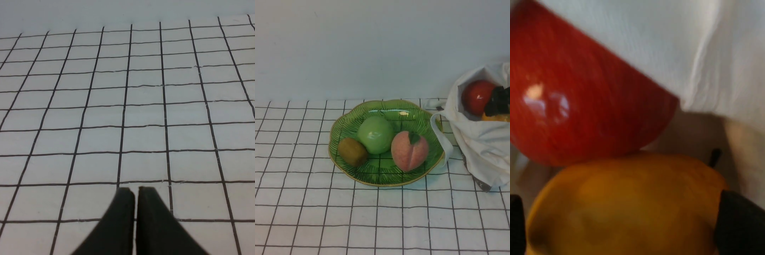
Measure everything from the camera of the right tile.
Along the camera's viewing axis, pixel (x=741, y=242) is 9.9 centimeters out.
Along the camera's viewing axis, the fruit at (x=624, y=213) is 10.5 centimeters out.
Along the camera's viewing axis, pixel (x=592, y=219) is 10.4 centimeters out.
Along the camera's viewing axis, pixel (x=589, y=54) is 10.5 centimeters out.
